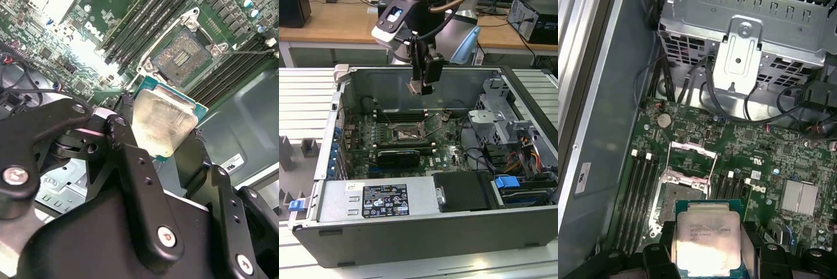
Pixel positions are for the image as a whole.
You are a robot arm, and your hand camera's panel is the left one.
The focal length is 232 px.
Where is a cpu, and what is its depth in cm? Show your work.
Position in the image: (165, 124)
Endpoints: (133, 104), (186, 136)
Size in the image = sqrt((186 - 133)**2 + (136 - 104)**2) = 62 px
Real size ~ 4.1 cm
Depth = focal length * real size / size in the image = 232 * 4.1 / 62 = 15.3 cm
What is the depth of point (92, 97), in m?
0.329
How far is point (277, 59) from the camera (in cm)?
29.1
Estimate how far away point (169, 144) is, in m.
0.155
